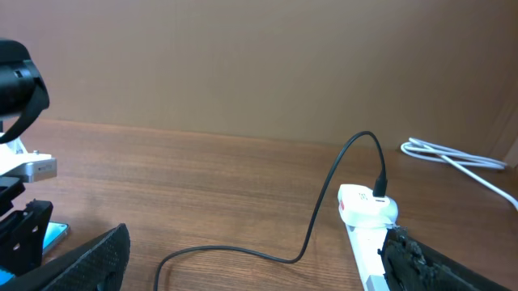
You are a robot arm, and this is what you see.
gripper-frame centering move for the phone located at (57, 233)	24.4 cm left; 15.8 cm down
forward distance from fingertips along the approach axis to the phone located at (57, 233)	16.9 cm
